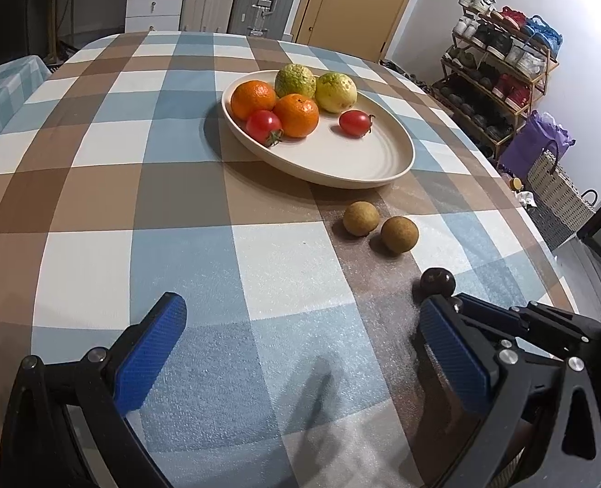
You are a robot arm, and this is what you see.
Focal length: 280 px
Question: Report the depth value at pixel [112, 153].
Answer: Around 177 mm.

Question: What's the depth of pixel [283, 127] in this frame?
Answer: About 226 mm.

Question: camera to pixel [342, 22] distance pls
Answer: I'd estimate 1774 mm.

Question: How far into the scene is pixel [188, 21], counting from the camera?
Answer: Estimated at 1118 mm.

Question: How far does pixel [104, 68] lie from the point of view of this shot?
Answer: Around 248 mm.

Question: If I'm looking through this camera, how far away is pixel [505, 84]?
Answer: Somewhere near 1024 mm.

